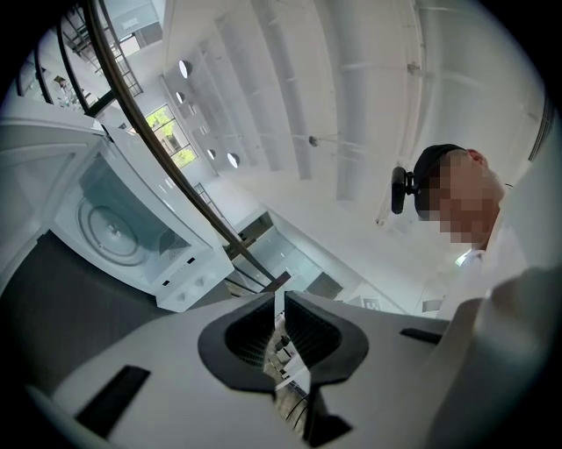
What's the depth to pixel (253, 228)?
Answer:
219.5 in, roughly.
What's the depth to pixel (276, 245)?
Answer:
216.4 in, roughly.
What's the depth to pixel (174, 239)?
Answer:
13.7 in, roughly.
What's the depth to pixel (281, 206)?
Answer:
155.1 in, roughly.
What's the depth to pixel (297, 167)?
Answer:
158.9 in, roughly.
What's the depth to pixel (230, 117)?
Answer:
165.8 in, roughly.
